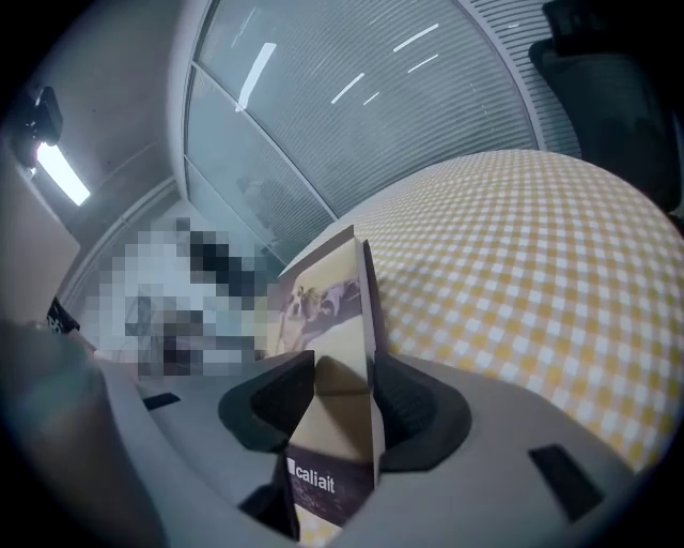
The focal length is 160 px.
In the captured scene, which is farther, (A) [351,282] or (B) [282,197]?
(B) [282,197]

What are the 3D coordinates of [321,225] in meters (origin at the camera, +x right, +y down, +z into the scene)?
(-0.160, -0.344, 1.123)

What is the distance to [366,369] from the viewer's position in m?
0.09

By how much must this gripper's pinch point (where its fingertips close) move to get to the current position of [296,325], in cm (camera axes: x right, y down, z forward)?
(-3.4, -0.7, 2.9)

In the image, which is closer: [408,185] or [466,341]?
[466,341]

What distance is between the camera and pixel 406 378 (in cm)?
6.5

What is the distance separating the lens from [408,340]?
0.14 metres

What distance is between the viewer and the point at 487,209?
0.17m

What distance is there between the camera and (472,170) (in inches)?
10.56

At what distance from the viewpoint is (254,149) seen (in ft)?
2.73

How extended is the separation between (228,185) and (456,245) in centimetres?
179.0

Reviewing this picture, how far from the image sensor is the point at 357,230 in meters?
0.46

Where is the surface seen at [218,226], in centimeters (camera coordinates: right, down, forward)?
(-185.5, -70.1, 200.9)

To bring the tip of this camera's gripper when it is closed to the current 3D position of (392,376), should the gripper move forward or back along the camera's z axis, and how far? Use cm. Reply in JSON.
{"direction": "back", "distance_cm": 3.4}

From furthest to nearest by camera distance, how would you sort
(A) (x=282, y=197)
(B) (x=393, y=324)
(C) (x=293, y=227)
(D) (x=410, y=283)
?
(C) (x=293, y=227)
(A) (x=282, y=197)
(D) (x=410, y=283)
(B) (x=393, y=324)

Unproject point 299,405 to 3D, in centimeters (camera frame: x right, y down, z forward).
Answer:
(-2.5, 7.6, 7.7)

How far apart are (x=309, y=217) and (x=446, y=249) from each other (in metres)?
1.07

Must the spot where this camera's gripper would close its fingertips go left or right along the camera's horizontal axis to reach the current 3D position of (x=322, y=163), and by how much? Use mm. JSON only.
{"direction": "left", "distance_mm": 107}

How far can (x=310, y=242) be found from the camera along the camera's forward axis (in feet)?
4.38

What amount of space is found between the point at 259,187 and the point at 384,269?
129.6 cm

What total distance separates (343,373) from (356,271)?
0.07 m

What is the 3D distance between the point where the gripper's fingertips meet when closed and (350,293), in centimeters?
4.2

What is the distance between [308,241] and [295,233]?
133 millimetres

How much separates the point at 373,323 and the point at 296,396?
0.226 feet

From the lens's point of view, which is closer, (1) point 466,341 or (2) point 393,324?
(1) point 466,341

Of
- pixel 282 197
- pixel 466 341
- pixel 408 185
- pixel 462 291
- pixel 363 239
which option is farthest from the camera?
pixel 282 197

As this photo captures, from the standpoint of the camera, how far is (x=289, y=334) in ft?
0.45
